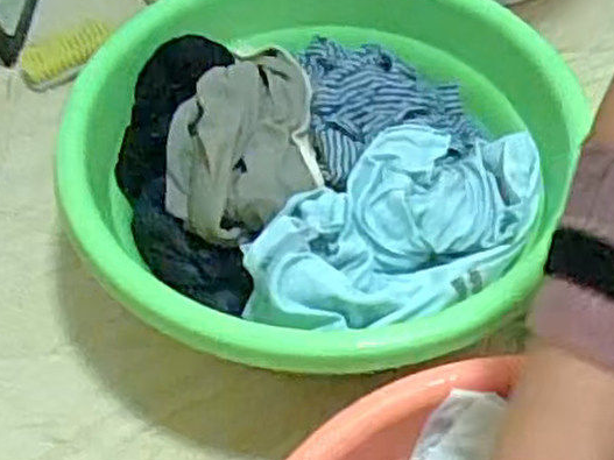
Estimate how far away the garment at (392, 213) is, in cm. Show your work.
Endpoints: (244, 245), (527, 245)
True size ~ 19.1 cm
Apparent size = 527 - 244 = 283 px
Focal length ~ 850 px
Distance = focal length * true size / apparent size = 850 * 19.1 / 283 = 57.4 cm
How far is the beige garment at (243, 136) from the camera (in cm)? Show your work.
Endpoints: (237, 55), (236, 245)
True size ~ 14.0 cm
Apparent size = sqrt((237 - 236)**2 + (245 - 55)**2) = 190 px
Distance = focal length * true size / apparent size = 850 * 14.0 / 190 = 62.6 cm
